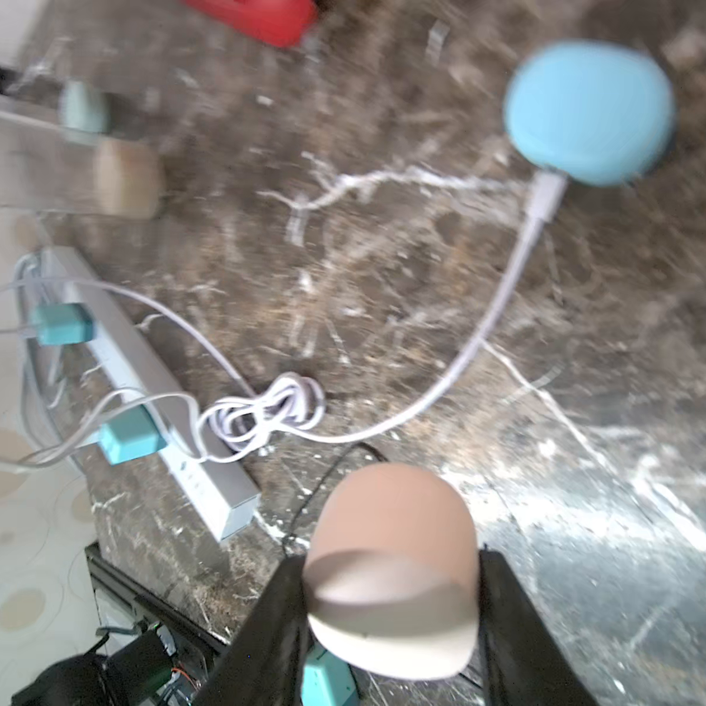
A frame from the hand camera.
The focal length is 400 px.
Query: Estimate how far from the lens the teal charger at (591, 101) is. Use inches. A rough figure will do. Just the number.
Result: 5
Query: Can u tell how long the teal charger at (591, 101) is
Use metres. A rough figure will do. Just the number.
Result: 0.06
